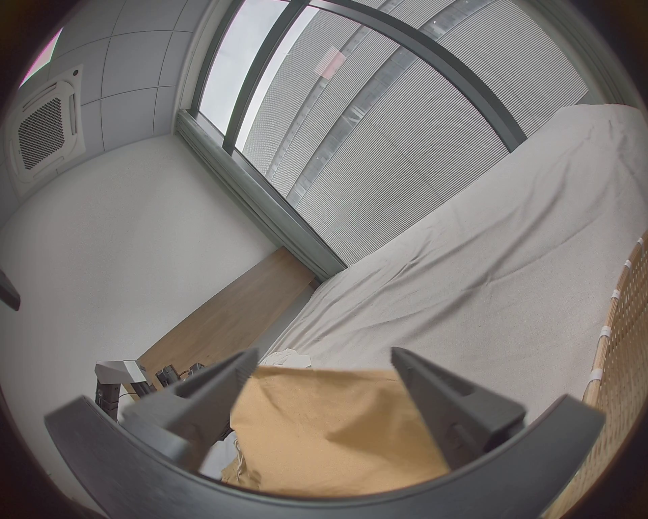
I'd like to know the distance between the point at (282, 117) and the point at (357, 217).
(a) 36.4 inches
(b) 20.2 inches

a

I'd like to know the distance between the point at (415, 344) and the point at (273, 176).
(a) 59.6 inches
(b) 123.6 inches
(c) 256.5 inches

a

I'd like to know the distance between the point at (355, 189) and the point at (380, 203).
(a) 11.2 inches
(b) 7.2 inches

b

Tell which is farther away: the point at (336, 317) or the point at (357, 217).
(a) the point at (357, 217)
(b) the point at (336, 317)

a

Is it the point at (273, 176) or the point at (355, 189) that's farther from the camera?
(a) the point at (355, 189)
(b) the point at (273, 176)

b

